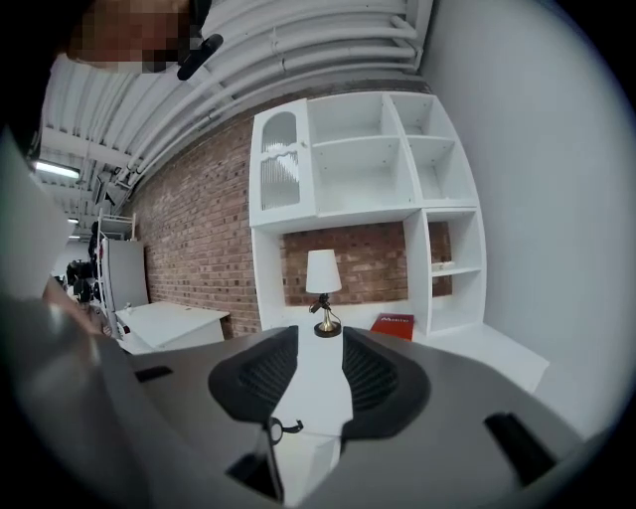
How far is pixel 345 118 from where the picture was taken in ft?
2.29

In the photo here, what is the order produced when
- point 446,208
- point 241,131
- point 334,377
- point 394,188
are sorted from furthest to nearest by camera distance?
point 241,131 > point 394,188 > point 446,208 > point 334,377

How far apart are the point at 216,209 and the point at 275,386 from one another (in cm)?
134.2

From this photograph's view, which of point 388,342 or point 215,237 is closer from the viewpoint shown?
point 388,342

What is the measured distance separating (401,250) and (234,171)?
4.416 ft

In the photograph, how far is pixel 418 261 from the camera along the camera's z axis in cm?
56.9

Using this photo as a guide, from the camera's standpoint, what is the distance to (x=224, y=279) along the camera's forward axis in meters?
1.02

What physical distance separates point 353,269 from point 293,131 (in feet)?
2.56

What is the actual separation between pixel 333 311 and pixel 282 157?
811mm

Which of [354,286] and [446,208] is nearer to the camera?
[446,208]

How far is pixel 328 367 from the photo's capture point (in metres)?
0.42

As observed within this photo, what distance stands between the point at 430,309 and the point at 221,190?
5.072ft

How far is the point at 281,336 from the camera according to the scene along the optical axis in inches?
3.71

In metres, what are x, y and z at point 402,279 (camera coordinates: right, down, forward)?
(0.472, 0.161, 0.788)

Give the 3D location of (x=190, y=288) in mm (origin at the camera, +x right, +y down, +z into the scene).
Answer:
(-1217, 343, 1103)

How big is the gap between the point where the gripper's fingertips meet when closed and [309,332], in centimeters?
64.2

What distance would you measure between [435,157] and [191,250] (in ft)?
6.30

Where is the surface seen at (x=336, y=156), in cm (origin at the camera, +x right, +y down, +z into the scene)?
(7.5, -46.5, 65.2)

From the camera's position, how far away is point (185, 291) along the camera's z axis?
1.12 m

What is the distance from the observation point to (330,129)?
782mm

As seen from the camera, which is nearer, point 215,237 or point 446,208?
point 446,208

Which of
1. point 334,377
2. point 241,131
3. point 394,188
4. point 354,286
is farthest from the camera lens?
point 241,131

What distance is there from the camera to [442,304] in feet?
2.17

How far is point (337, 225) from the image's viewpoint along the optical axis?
2.508 feet

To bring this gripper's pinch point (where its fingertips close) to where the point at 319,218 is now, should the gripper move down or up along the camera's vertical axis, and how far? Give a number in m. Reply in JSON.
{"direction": "up", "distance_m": 0.188}

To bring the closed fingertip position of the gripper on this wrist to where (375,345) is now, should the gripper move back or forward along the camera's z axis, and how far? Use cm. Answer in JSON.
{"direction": "back", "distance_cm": 3.1}

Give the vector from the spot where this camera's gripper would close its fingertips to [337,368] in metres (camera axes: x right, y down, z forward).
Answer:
(0.060, 0.324, 0.302)
